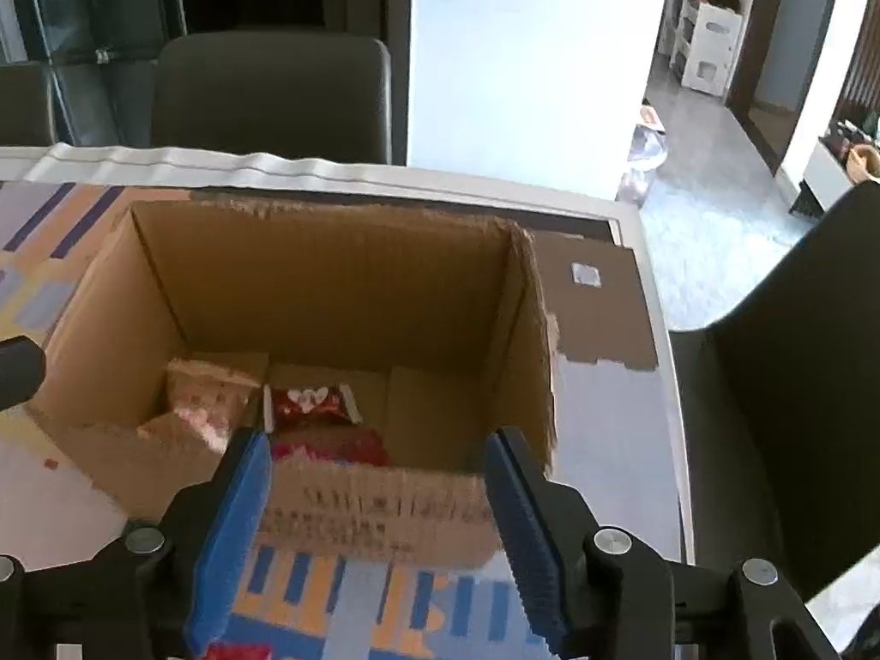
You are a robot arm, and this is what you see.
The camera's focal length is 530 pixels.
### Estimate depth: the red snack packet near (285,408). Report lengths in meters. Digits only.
0.346

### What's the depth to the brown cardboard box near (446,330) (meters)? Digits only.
0.340

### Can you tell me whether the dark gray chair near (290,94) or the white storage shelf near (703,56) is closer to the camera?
dark gray chair

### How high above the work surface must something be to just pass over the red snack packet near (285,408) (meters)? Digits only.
0.029

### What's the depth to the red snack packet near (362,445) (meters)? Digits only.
0.339

